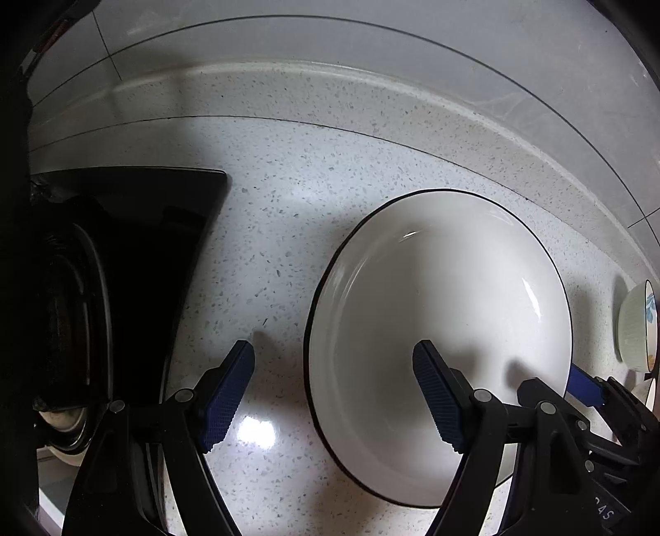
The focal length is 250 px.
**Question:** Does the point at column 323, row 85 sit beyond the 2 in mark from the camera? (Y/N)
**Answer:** Y

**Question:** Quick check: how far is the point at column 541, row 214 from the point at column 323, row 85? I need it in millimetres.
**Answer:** The distance is about 200 mm.

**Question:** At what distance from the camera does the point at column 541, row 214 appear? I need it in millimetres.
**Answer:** Depth: 159 mm.

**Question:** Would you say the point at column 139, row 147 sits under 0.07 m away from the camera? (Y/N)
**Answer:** N

